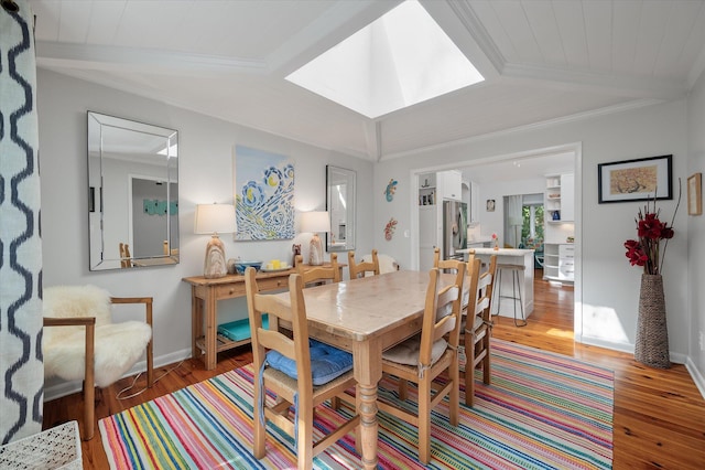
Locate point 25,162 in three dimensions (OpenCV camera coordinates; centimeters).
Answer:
(-158, -35, 150)

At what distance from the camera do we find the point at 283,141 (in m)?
3.71

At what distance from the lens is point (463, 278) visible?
5.53ft

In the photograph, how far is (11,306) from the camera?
1.47m

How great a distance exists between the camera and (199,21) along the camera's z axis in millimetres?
1777

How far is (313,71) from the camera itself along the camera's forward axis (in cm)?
275

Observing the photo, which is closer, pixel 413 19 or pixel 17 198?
pixel 17 198

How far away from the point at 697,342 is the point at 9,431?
440cm

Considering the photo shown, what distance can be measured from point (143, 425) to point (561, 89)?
390cm

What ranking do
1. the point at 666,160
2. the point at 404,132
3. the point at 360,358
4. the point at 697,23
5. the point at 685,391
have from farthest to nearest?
the point at 404,132 → the point at 666,160 → the point at 685,391 → the point at 697,23 → the point at 360,358

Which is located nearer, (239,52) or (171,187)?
(239,52)

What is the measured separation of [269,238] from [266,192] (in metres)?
0.52

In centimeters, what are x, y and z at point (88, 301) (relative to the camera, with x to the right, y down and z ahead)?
(-186, 47, 219)

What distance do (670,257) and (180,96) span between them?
457 cm

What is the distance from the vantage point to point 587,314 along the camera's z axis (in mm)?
3158

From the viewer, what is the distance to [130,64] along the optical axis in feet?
6.70

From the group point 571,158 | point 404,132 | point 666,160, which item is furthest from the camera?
point 571,158

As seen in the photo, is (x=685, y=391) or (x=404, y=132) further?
(x=404, y=132)

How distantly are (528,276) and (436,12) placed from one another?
353 cm

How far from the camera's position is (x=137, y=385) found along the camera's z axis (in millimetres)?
2369

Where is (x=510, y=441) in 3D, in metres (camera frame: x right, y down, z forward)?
(0.88, 1.14, 1.72)

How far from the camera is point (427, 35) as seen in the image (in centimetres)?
284

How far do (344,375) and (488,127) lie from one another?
10.8ft
